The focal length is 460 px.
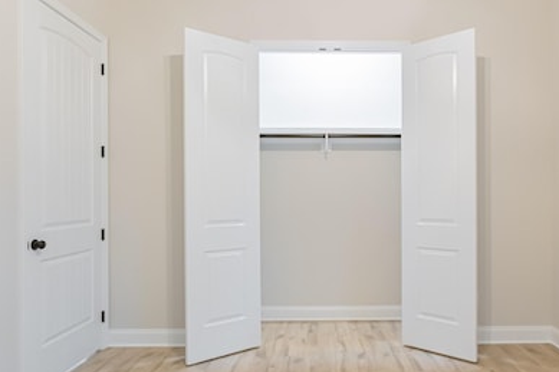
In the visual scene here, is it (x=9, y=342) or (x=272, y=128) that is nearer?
(x=9, y=342)

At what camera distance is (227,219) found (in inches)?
138

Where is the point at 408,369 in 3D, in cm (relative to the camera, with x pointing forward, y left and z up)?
(299, -87, -124)

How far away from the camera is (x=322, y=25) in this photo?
3766mm

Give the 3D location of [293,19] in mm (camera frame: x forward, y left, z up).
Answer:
(3790, -132, 1337)

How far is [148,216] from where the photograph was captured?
150 inches

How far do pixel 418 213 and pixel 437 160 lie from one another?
423 mm

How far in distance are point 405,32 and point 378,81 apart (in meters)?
0.77

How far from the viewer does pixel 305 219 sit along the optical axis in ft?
14.2

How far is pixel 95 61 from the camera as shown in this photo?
3.66 m

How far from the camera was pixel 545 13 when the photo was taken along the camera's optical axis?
358 centimetres

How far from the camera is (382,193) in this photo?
429cm

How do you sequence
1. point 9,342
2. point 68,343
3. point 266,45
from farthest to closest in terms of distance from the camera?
point 266,45, point 68,343, point 9,342

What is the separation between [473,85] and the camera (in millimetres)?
3164

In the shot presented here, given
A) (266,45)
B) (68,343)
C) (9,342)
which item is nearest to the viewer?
(9,342)

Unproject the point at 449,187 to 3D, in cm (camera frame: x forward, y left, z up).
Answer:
(325, -124, -1)

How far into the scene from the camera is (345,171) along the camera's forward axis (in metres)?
4.31

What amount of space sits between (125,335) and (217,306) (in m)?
0.87

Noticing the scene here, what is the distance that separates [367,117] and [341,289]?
1.66 m

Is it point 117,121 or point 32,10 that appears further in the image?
point 117,121

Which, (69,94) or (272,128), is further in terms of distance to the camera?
(272,128)

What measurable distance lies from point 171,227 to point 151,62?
1.32 m

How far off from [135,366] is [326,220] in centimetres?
199
